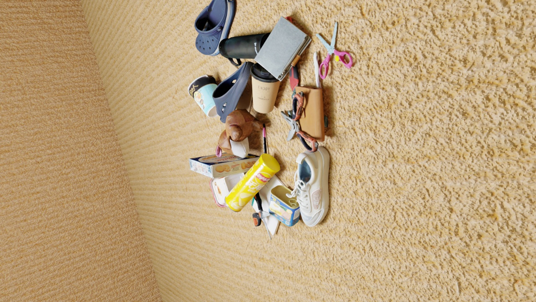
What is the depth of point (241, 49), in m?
1.09
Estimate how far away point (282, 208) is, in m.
1.12
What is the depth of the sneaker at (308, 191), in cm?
102.1
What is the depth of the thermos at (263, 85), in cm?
107.1
